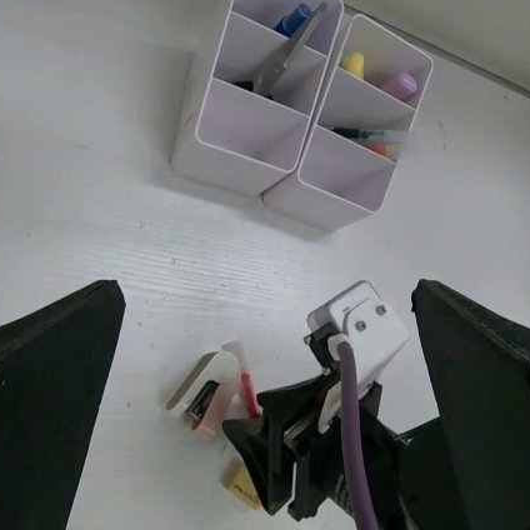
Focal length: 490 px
Quick one: lateral offset from the jaws to the yellow eraser at [238, 483]? [cm]
=> left 3.4
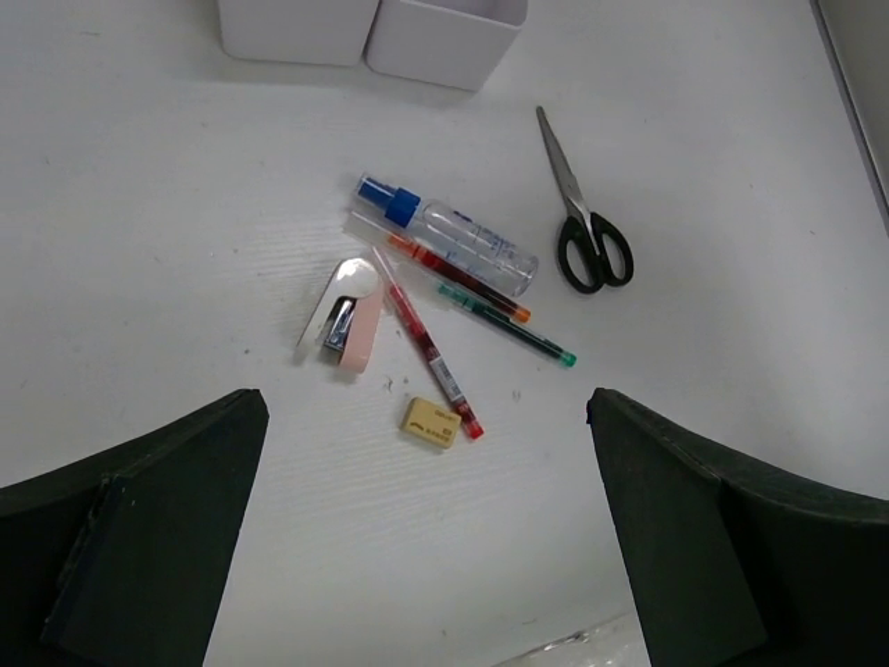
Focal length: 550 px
Quick one: lateral offset from the jaws to the black-handled scissors at [585, 228]? [cm]
=> right 11.2
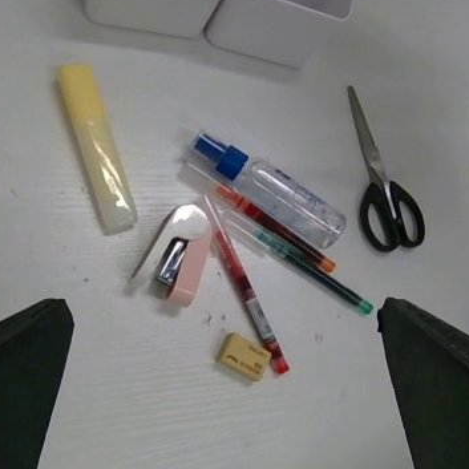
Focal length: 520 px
Quick one: lateral offset from the jaws to the black-handled scissors at [384, 195]? [cm]
=> right 12.7
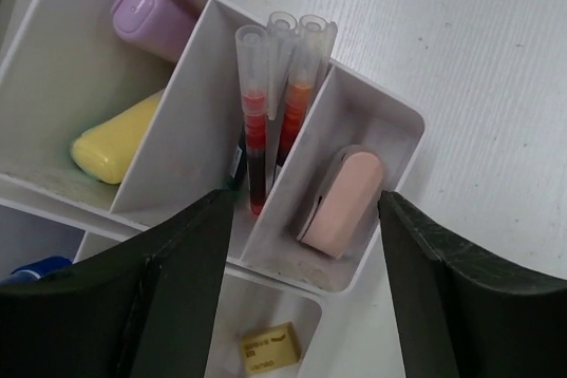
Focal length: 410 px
Quick one: lateral offset from the jaws to the yellow eraser at [271, 348]? [cm]
=> left 2.3
